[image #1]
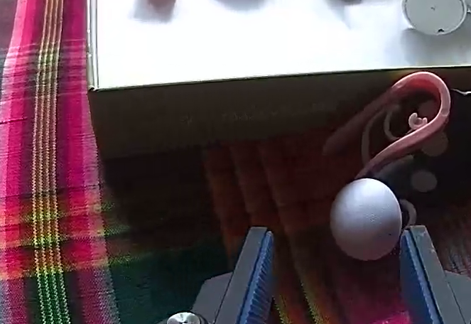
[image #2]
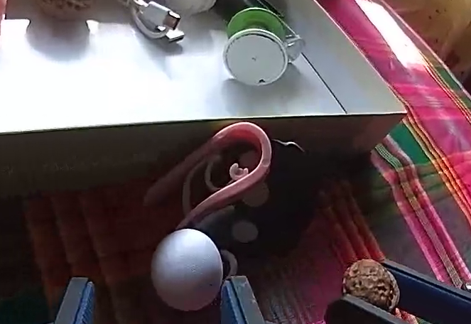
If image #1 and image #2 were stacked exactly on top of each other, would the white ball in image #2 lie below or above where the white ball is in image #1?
below

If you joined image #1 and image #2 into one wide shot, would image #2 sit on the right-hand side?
yes

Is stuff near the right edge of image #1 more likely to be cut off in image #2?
no

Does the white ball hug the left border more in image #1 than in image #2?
no

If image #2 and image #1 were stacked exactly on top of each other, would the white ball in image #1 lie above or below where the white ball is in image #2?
above

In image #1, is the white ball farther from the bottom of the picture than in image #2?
yes

